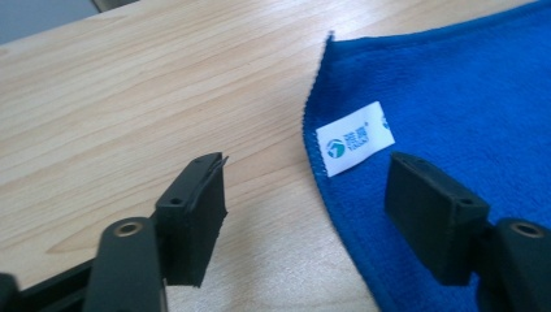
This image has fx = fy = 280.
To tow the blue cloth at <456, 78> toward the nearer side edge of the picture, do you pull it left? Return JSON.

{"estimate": "no"}

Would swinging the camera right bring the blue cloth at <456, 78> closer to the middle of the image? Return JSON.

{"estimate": "yes"}

